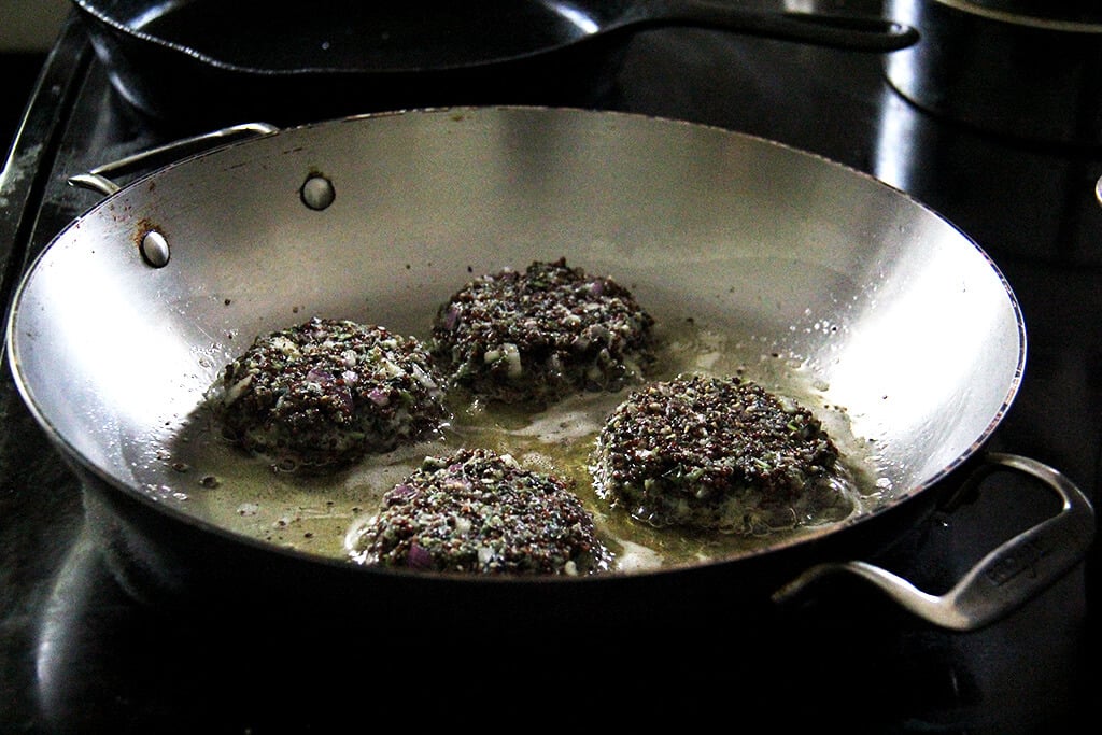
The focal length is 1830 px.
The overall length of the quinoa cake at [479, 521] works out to 2.9 inches.
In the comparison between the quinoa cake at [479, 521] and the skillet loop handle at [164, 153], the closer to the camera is the quinoa cake.
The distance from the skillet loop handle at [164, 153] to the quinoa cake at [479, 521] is 7.9 inches.
